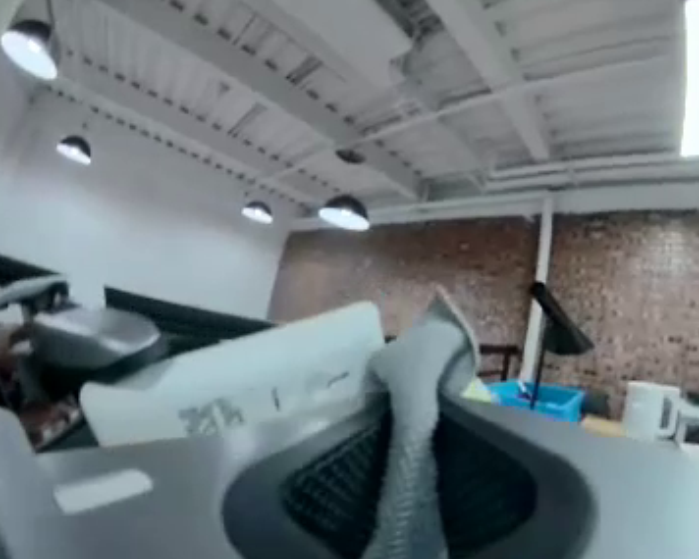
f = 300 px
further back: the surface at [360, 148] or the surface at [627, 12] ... the surface at [360, 148]
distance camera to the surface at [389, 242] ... 3.97 m
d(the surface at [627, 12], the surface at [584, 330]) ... 2.31 m
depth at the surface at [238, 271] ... 5.67 m
